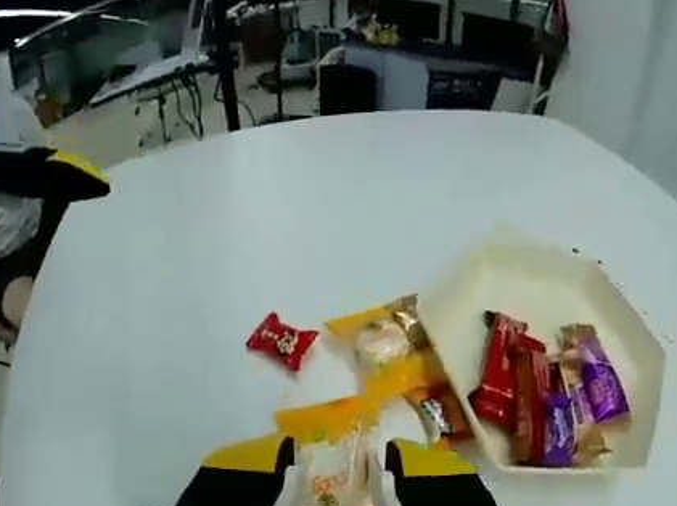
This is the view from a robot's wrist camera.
the depth at the yellow snack packet located at column 333, row 481 (millimetres)? Answer in a sentence.
In this image, the depth of the yellow snack packet located at column 333, row 481 is roughly 121 mm.
How far does point column 174, row 224 lie from the point of view of this shot (millimetres)? Answer in a sentence.
Measured from the camera, point column 174, row 224 is 353 mm away.
Can you see whether point column 312, row 42 or point column 108, row 302 is farther from the camera? Answer in a sentence.
Comparing point column 312, row 42 with point column 108, row 302, the object at greater depth is point column 312, row 42.
Tell me how far into the scene point column 428, row 47 sits, measured from the camera. Answer in millimetres. Answer in a sentence.
Relative to the camera, point column 428, row 47 sits at a depth of 2271 mm.
Give me the range from the camera to point column 254, row 389. Answer in millimetres. Answer in a sentence.
The z-distance from the camera to point column 254, row 389 is 204 mm.
Estimate how far from the lens point column 160, row 179 is. Answer in millimetres. Answer in a sentence.
Relative to the camera, point column 160, row 179 sits at a depth of 444 mm.
How far from the camera would you say point column 256, row 172 is (millimetres)? Answer in a sentence.
Point column 256, row 172 lies at roughly 442 mm from the camera.
